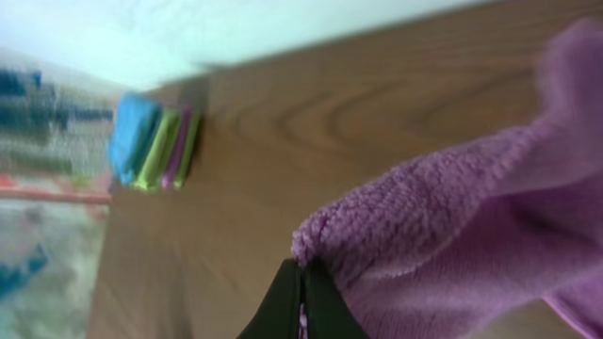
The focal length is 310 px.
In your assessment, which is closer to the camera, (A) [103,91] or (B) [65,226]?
(A) [103,91]

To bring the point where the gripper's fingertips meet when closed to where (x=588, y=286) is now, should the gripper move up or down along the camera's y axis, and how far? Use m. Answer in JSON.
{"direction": "down", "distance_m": 0.039}

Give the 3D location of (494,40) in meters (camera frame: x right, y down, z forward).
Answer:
(0.163, -0.107, 0.253)

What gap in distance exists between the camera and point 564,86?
214 mm

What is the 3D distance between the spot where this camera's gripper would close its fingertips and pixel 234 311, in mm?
393

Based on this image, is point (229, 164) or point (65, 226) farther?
point (65, 226)

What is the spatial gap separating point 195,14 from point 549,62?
15.88 inches

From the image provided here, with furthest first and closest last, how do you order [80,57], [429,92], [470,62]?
[80,57] > [429,92] > [470,62]

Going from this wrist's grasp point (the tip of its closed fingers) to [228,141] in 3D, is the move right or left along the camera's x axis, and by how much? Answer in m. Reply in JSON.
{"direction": "left", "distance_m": 0.116}

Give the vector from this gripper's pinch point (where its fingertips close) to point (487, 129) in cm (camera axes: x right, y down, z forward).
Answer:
(15.5, -6.7, 15.3)

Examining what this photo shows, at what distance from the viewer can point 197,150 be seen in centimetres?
57.1

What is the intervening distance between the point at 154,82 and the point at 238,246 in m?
0.499

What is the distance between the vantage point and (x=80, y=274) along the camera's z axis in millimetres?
1113

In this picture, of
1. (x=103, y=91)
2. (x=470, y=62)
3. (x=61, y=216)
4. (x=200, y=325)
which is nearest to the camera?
(x=470, y=62)

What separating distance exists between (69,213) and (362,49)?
1.141m

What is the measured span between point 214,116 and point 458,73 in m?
0.403

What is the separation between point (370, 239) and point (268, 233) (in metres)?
0.327

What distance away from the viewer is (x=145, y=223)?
69.1 cm

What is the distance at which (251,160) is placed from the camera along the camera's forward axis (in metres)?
0.456

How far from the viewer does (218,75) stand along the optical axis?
0.556 m

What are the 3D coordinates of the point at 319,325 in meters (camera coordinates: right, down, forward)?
(0.004, 0.029, 0.057)

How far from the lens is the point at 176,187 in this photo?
0.609m

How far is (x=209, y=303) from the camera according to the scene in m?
0.479

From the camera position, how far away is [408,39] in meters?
0.307

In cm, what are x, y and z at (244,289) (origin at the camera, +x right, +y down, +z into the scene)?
(-7.6, 17.0, 42.7)

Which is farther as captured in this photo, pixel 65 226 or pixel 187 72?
pixel 65 226

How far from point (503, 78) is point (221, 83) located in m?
0.433
